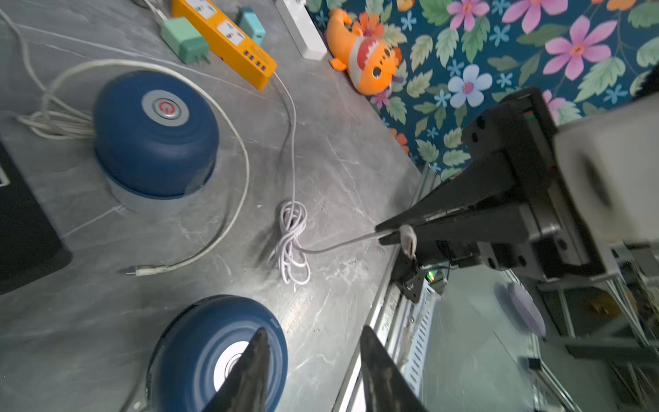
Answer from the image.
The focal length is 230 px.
The orange power strip doesn't move. Which way, right or left, does the orange plush toy need to travel in the image to reach it?
A. right B. left
Answer:
B. left
To reach where the orange power strip sits, must the orange plush toy move closer to the camera or farther from the camera?
A. farther B. closer
Answer:
B. closer
